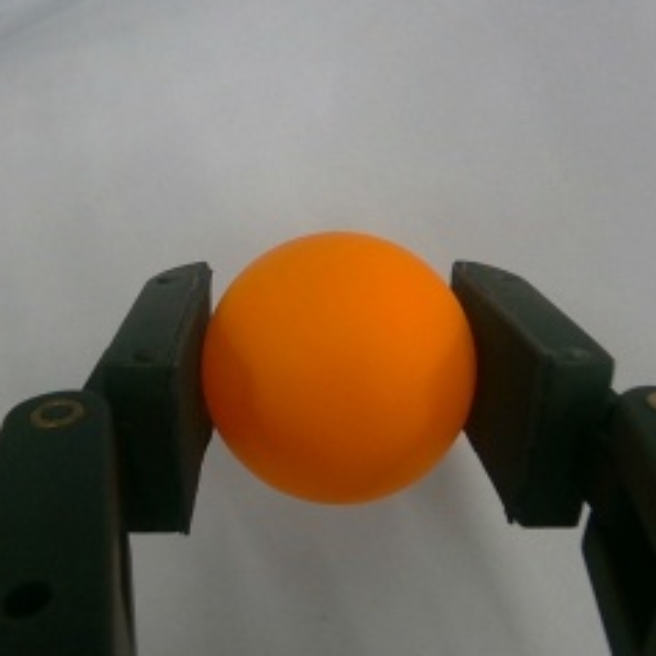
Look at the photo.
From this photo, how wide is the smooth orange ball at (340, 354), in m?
0.041
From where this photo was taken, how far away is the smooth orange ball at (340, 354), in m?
0.083
